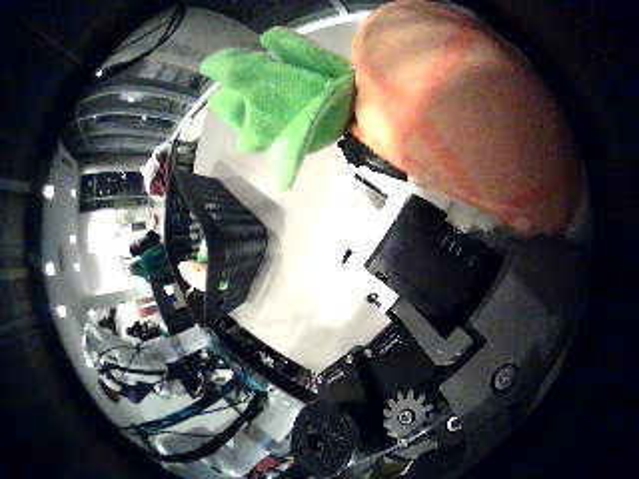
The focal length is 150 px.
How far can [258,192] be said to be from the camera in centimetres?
31.5

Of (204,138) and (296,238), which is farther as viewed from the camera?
(204,138)

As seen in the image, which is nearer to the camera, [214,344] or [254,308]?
[254,308]

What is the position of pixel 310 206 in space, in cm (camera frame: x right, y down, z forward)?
(-1.1, -5.1, 25.8)

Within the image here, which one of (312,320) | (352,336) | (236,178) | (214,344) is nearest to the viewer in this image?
(352,336)

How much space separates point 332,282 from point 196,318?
36.2 centimetres

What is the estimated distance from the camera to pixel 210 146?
1.387 feet

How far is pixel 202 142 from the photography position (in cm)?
46.1

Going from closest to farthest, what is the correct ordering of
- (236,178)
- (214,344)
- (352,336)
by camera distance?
(352,336), (236,178), (214,344)

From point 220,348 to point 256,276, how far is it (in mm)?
407

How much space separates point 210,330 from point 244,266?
450mm

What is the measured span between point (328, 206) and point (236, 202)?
23.0cm

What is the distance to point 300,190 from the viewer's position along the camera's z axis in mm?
265

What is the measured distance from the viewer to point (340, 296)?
24.5cm

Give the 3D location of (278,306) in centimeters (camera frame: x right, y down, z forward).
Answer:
(-8.7, 16.0, 31.7)

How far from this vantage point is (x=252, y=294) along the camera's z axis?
0.360 metres

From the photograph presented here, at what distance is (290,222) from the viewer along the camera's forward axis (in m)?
0.280

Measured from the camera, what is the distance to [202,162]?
0.455 m

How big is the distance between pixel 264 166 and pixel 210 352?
788mm

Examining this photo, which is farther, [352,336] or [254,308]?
[254,308]

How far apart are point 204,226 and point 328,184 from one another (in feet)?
0.666

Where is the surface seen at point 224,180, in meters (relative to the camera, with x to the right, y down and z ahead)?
(-0.267, -0.160, 0.379)

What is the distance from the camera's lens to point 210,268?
192 millimetres
